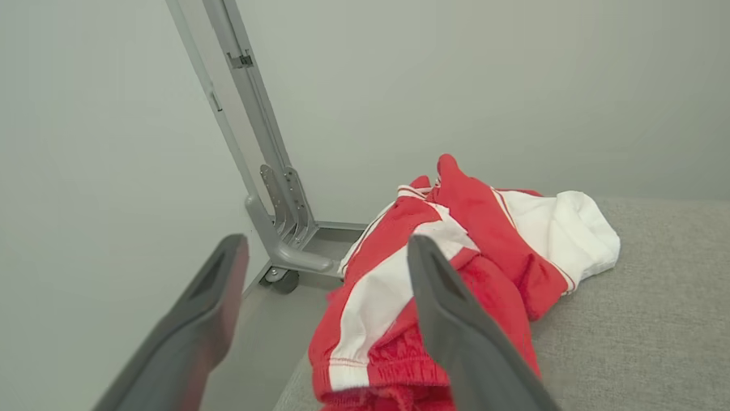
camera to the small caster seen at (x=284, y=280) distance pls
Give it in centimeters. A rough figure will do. Maybe 76 cm.
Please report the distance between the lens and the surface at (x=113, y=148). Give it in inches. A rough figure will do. Close to 18 in.
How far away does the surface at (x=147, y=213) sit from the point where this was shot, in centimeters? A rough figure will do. About 51 cm.
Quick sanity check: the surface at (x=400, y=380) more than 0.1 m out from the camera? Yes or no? Yes
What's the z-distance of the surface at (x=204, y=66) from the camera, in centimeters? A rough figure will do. The surface at (x=204, y=66) sits about 61 cm away.
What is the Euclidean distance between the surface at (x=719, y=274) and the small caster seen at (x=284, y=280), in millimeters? Just about 622 mm.
